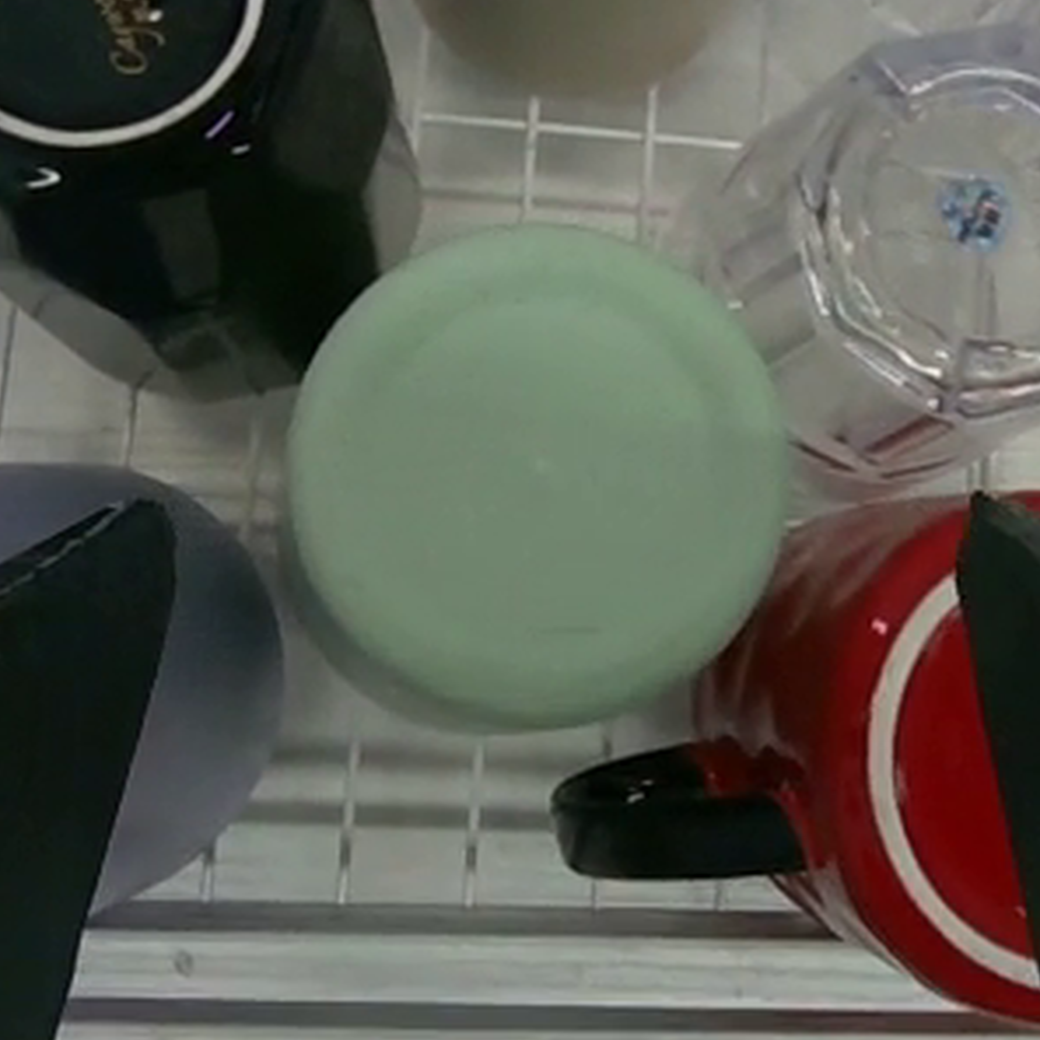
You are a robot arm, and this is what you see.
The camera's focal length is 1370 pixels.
width of the green cup at pixel 541,467 (meters) ... 0.058
more distant: the green cup at pixel 541,467 or the red mug at pixel 835,775 ... red mug
the red mug at pixel 835,775–the black mug at pixel 120,36 distance (meters) ... 0.145
depth reading for the black mug at pixel 120,36 (meters) ... 0.176
